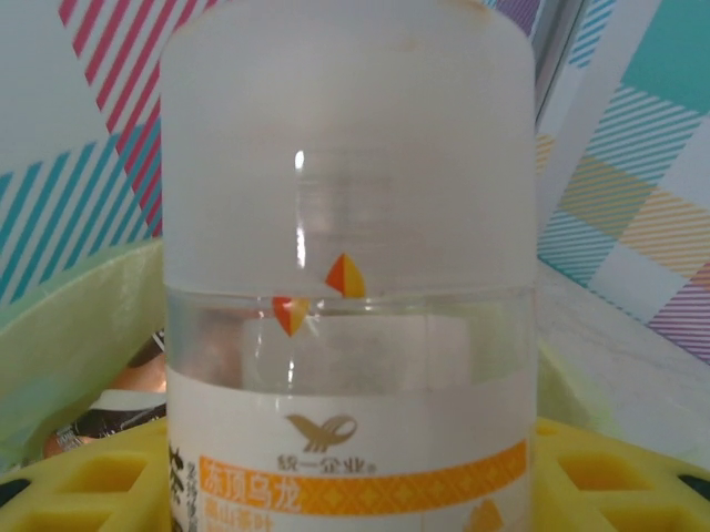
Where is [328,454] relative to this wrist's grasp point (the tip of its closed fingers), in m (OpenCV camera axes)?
(-0.003, -0.015, -0.045)

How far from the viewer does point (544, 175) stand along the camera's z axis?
0.579m

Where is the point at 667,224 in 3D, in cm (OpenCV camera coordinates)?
(36.7, -5.0, 49.6)

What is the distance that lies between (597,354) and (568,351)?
0.116 feet

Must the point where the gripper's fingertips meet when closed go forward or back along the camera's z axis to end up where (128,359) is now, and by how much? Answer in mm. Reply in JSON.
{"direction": "forward", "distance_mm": 129}

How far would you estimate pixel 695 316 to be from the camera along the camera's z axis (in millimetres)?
525

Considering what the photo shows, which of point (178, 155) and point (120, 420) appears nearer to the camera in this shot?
point (178, 155)

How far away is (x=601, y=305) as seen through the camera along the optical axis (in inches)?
22.84

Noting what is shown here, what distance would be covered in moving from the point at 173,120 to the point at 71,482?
5.6 cm

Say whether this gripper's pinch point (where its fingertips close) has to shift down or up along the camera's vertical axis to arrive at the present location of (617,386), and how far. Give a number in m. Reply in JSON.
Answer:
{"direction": "down", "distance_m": 0.103}

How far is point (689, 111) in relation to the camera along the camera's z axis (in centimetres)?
43.0

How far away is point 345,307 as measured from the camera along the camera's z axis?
50 mm

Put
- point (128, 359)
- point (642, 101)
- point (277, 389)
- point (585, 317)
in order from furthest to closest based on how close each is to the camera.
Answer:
point (585, 317) > point (642, 101) > point (128, 359) > point (277, 389)

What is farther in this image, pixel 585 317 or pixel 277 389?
pixel 585 317

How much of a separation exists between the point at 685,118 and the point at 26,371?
0.573 metres

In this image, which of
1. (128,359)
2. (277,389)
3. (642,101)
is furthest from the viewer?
(642,101)

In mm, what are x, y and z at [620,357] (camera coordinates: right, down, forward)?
(333, 110, 528)

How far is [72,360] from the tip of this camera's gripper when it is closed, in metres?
0.167

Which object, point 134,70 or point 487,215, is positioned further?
point 134,70

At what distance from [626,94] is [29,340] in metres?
0.559

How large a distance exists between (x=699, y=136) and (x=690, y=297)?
0.196 meters

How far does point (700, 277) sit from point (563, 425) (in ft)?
1.828

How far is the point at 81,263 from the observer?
0.717 feet

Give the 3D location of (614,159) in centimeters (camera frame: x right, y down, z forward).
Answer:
(31.0, -12.7, 50.4)

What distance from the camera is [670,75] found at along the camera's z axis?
427 mm

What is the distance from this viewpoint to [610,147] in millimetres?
500

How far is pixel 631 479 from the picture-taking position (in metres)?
0.066
